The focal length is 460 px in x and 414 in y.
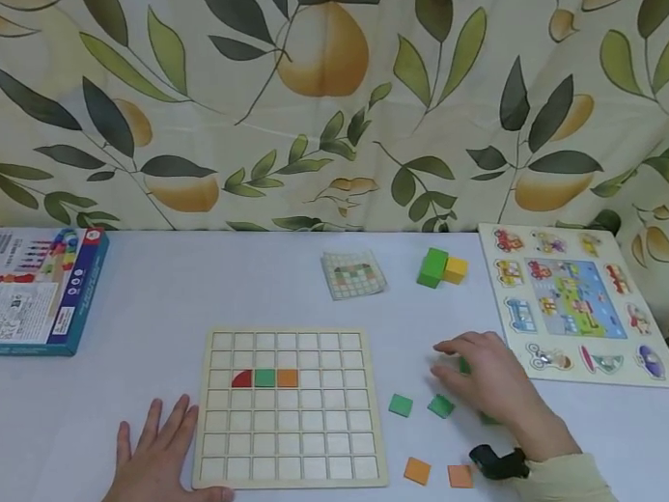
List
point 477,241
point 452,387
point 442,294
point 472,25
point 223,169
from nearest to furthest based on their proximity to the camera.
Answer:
1. point 472,25
2. point 452,387
3. point 223,169
4. point 442,294
5. point 477,241

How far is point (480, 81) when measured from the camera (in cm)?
56.0

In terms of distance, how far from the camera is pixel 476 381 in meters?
0.52

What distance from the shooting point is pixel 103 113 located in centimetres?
54.0

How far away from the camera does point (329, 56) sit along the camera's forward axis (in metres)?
0.51

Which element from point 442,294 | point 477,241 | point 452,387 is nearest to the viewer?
point 452,387

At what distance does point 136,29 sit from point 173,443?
19.18 inches

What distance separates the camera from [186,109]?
1.767ft

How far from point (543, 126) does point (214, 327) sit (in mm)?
532

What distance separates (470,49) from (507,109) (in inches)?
3.83

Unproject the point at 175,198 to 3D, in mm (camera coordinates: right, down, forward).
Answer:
(-239, -88, 676)

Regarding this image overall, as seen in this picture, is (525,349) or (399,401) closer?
(399,401)

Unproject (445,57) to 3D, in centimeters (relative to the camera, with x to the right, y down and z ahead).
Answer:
(12.0, -23.5, 53.3)

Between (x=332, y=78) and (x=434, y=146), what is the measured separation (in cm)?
18.4

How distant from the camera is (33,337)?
560 mm

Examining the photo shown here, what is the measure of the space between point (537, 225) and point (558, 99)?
272mm

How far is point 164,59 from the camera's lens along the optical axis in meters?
0.48

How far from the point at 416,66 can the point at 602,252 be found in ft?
1.59

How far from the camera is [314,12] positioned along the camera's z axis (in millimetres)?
473

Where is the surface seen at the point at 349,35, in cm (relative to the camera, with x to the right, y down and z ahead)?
(1.3, -24.3, 48.3)

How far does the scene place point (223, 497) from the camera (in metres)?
0.49

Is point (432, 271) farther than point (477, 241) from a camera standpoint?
No

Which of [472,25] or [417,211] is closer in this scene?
[472,25]
